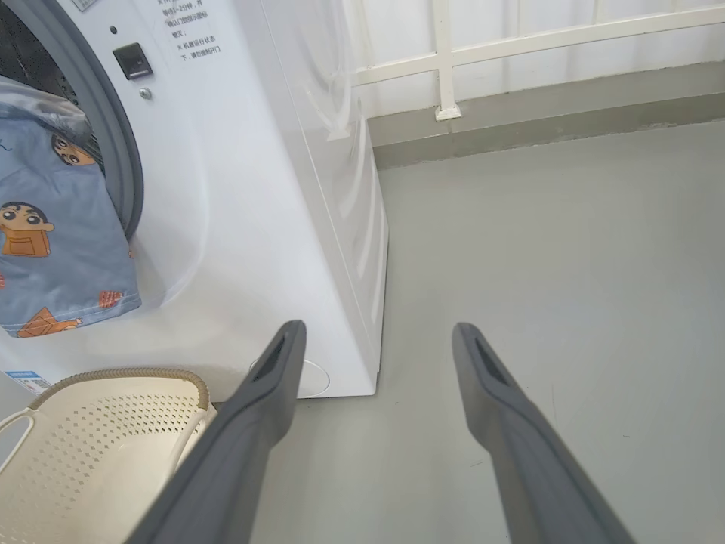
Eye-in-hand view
Query: Of the surface at [504, 96] and the surface at [486, 204], which has the smaller depth? Return JSON.
Result: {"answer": "surface at [486, 204]"}
Query: Could you tell me how far apart the white railing at [443, 61] and the surface at [340, 409] really are? Measure in cm. Return JSON.
Result: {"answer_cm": 87.9}
Query: Which is the more faraway one, the surface at [111, 487] or the white railing at [443, 61]? Return JSON.
Result: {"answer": "white railing at [443, 61]"}
Query: Work out which of the surface at [642, 357] and the surface at [17, 234] is closer to the camera. Return JSON.
Result: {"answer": "surface at [17, 234]"}
Query: I want to know how far the surface at [286, 239] is from the camera. Measure in cm. Return JSON.
Result: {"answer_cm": 34.3}
Query: Are the camera and the surface at [340, 409] separated by more than 40cm? Return JSON.
Result: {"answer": true}
Query: I'm wondering how far the surface at [111, 487] is from the surface at [504, 96]. Measure in cm. Return JSON.
Result: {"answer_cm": 126.7}
